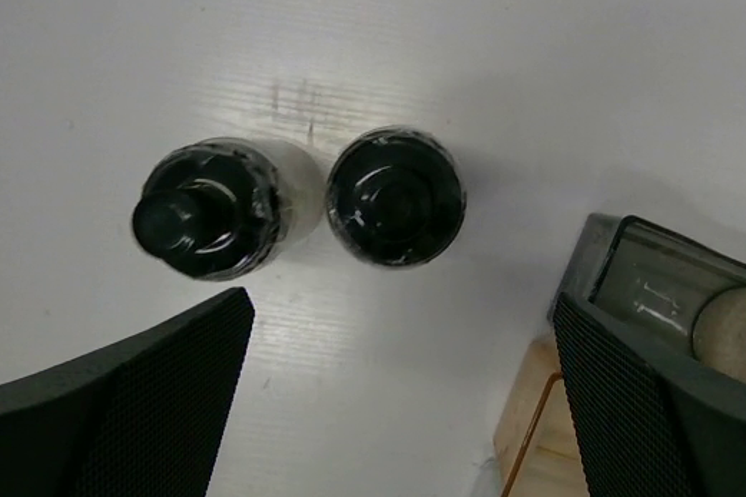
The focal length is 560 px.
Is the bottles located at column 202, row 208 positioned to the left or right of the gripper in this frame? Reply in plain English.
Left, that's it.
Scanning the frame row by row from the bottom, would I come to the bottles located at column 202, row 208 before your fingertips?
No.
